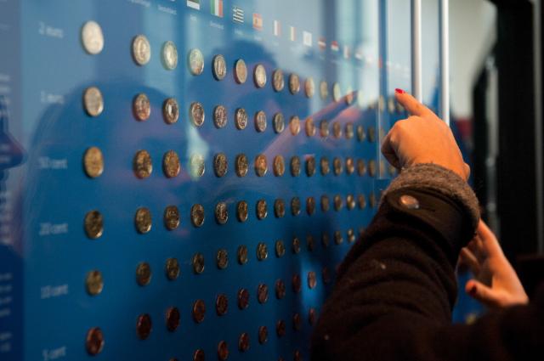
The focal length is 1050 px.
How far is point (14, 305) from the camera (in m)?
0.748
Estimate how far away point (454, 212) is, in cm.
87.2
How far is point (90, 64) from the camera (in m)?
0.800
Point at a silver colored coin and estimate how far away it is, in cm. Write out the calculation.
Pixel: (92, 37)
Opposite edges: (90, 21), (94, 54)
Size in the image = sqrt((94 - 90)^2 + (54 - 21)^2) = 33 px
Real size: about 2.5 cm
Distance from the camera = focal length * real size / size in the image = 1050 * 2.5 / 33 = 79.5 cm
